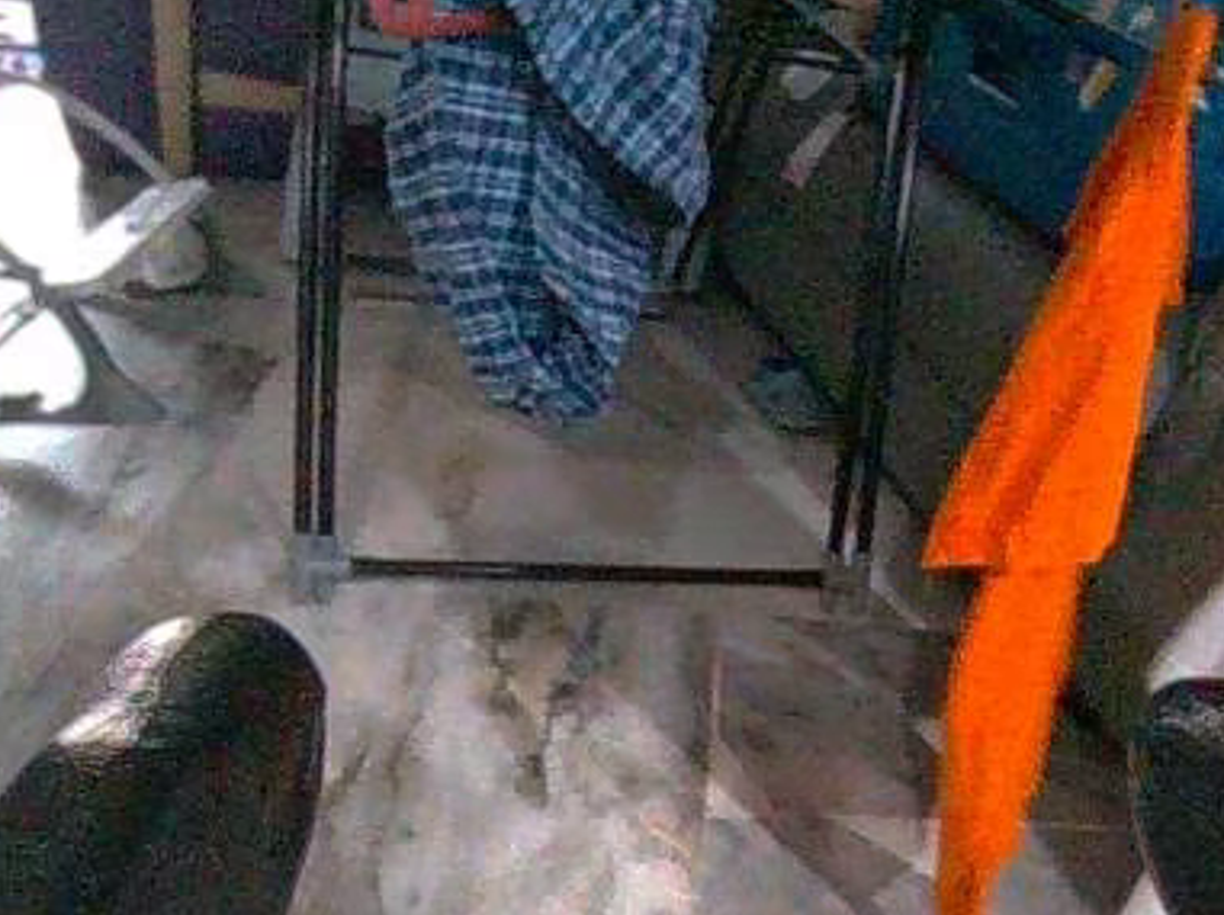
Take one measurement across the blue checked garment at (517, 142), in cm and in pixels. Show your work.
Physical size: about 17.0 cm
Edge pixels: (390, 140), (704, 146)
Size in pixels = sqrt((704 - 390)^2 + (146 - 140)^2) = 314 px
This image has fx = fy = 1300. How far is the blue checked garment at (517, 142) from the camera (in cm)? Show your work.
Depth = focal length * physical size / size in pixels = 1300 * 17.0 / 314 = 70.4 cm
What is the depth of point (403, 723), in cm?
111.0
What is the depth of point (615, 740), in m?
1.146
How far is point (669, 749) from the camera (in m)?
1.154
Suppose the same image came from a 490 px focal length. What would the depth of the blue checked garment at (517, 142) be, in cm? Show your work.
Depth = focal length * physical size / size in pixels = 490 * 17.0 / 314 = 26.5 cm
